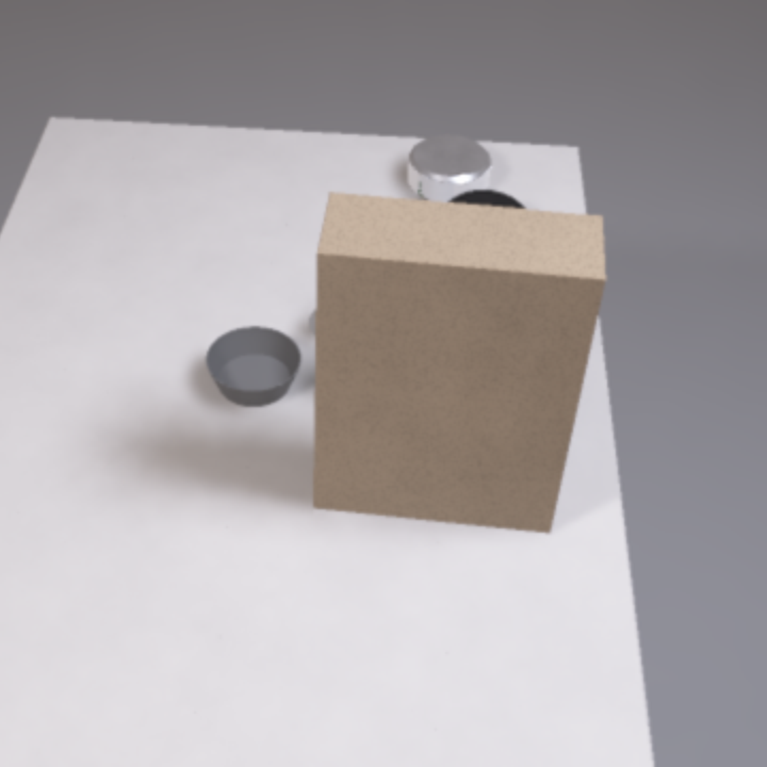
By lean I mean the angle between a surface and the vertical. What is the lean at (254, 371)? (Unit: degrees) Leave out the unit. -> 90
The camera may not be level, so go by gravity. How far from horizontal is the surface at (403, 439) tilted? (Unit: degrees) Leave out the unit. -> 90
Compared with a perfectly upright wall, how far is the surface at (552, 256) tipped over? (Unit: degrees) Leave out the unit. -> 90
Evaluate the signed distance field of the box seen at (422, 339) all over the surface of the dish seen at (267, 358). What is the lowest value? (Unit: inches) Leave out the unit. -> 2.2
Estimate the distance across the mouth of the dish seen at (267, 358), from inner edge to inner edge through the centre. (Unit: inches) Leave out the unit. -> 3.2
